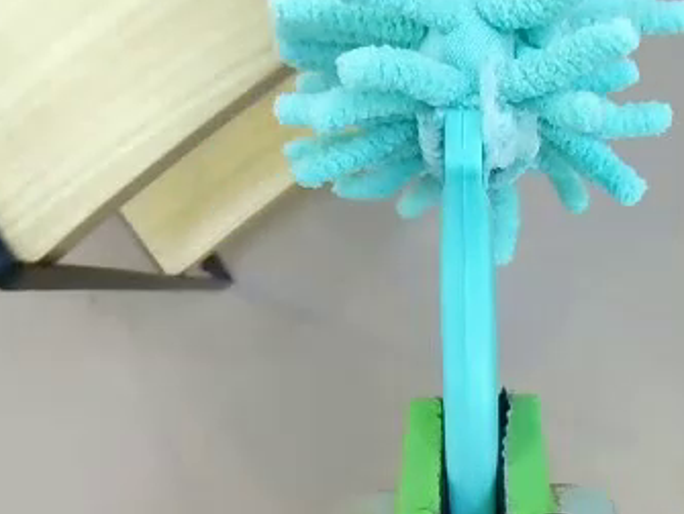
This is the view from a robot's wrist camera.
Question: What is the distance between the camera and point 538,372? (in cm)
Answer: 53.4 cm or so.

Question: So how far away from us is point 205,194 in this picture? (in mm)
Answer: About 378 mm from the camera.

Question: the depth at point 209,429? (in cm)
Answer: Roughly 53.4 cm from the viewpoint.

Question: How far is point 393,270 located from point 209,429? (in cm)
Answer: About 18.0 cm apart.

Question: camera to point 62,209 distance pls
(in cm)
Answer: Maybe 19.7 cm.

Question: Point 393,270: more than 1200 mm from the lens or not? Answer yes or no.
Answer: no

